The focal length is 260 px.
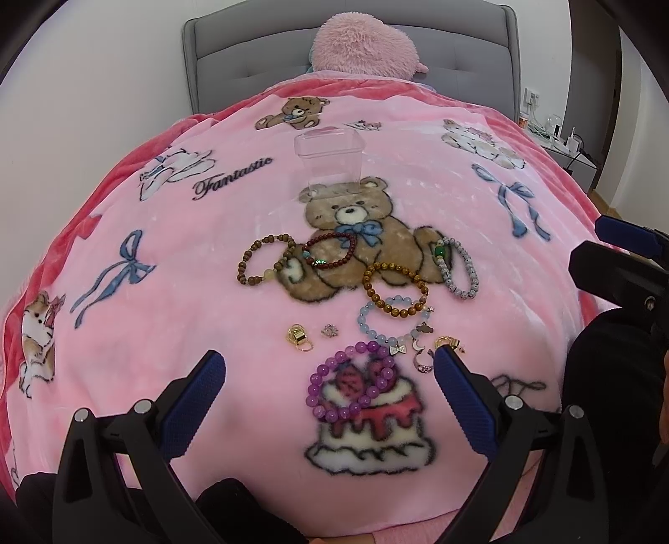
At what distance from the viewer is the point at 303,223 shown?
324 millimetres

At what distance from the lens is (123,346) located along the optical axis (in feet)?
0.71

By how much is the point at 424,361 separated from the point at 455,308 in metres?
0.07

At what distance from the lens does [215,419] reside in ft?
0.58

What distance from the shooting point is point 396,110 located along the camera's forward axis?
586 millimetres

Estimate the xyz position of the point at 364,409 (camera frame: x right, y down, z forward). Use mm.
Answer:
(26, 97, 179)

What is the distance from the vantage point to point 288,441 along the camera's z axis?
6.51 inches

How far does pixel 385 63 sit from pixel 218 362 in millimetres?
1031

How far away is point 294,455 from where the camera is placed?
158 mm

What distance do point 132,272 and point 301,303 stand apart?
26.0 cm

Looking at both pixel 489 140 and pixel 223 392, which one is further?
pixel 489 140

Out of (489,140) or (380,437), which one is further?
(489,140)

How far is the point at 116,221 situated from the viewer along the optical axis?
37.9 cm

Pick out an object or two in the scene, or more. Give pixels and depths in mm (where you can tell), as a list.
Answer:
- grey speckled bracelet [458, 268]
- brown wooden bracelet [268, 260]
- silver ring [422, 367]
- purple bead bracelet [351, 385]
- gold ring [445, 341]
- gold clasp [299, 337]: 223 mm

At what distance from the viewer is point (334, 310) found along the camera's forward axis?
0.24 meters

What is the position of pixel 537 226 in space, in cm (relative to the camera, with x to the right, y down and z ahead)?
(30.7, -8.2, 28.6)

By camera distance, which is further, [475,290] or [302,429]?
[475,290]

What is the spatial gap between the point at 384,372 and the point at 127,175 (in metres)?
0.79
